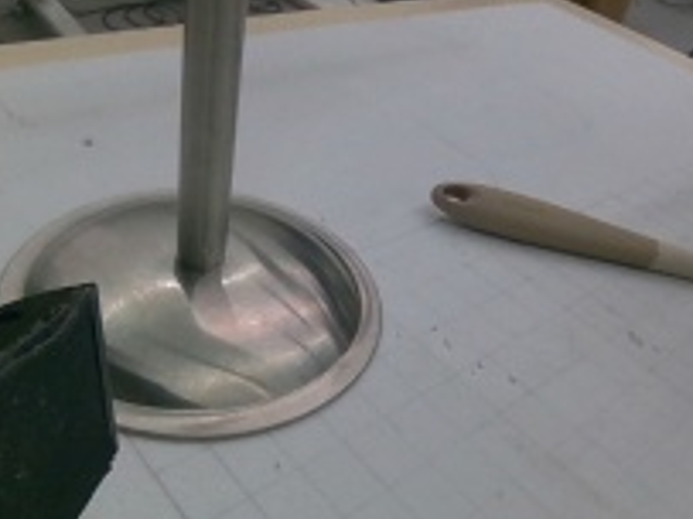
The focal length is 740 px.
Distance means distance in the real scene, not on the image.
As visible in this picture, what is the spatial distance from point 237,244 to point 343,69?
227 mm

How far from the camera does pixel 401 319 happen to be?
31.6 centimetres

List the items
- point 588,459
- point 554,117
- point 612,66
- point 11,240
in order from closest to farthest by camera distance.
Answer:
point 588,459 < point 11,240 < point 554,117 < point 612,66

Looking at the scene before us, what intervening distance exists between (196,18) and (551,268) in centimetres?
21.5

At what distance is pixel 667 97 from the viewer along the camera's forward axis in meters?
0.596

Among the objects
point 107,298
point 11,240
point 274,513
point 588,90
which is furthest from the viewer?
point 588,90

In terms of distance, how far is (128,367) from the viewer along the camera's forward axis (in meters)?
0.267

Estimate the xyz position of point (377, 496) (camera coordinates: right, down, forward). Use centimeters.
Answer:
(1.0, 7.9, 24.3)

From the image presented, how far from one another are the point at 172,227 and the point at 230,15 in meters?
0.122

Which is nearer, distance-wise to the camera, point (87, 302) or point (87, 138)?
point (87, 302)

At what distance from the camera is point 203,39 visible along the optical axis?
0.777 feet

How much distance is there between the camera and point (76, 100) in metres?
0.418

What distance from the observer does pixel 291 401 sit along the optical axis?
0.267m

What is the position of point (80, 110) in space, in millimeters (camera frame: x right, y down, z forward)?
(-143, -80, 410)

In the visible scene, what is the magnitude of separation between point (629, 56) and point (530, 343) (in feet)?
1.469

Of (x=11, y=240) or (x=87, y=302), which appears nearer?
(x=87, y=302)

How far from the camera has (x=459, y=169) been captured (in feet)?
1.416

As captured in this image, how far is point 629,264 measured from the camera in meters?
0.377

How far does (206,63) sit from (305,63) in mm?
283

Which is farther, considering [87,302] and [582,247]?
[582,247]

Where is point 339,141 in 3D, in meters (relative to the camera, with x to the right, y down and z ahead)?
(-0.003, -0.068, 0.432)

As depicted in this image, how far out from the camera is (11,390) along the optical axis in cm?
7.1

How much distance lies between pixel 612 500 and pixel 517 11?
1.830 feet
